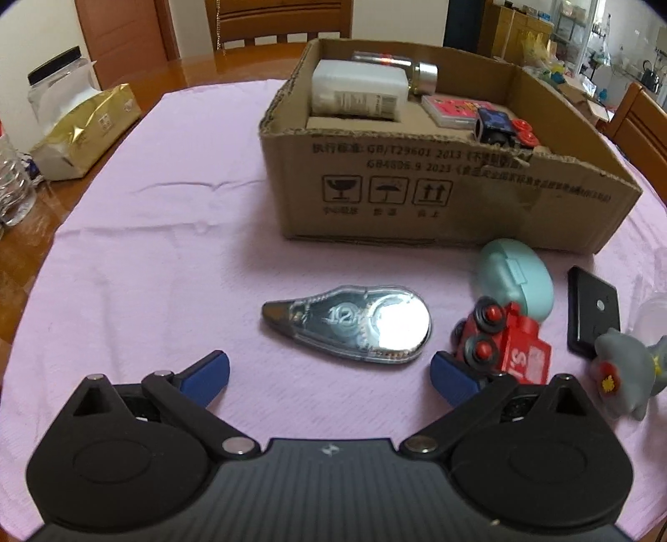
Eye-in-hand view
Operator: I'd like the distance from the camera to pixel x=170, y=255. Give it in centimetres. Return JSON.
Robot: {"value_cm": 18.7}
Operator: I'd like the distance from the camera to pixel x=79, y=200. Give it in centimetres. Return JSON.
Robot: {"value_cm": 23.1}
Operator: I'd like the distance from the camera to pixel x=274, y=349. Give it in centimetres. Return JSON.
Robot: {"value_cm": 15.5}
